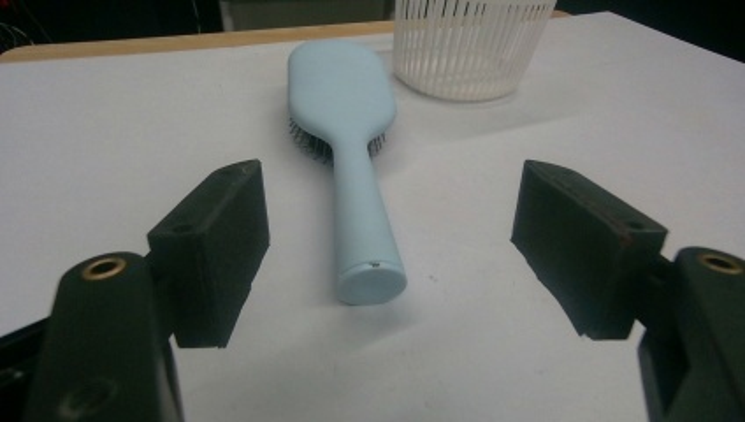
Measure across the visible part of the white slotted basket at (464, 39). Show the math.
Physical size ≈ 12.1 cm
Edges: (394, 50), (533, 50)
Apparent size = 533 - 394 = 139 px
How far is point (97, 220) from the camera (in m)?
0.199
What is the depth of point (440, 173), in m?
0.260
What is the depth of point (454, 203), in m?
0.239
